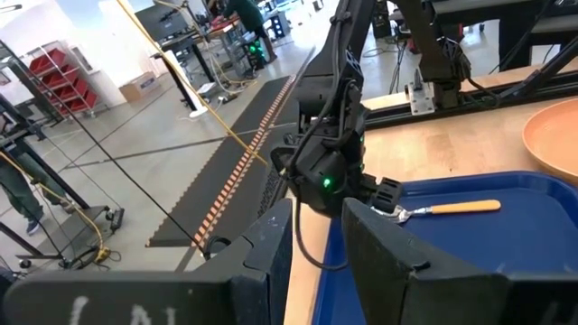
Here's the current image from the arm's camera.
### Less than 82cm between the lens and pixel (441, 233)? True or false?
True.

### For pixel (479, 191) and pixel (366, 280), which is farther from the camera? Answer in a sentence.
Pixel (479, 191) lies farther out.

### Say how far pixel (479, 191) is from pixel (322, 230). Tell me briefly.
Just about 27.1cm.

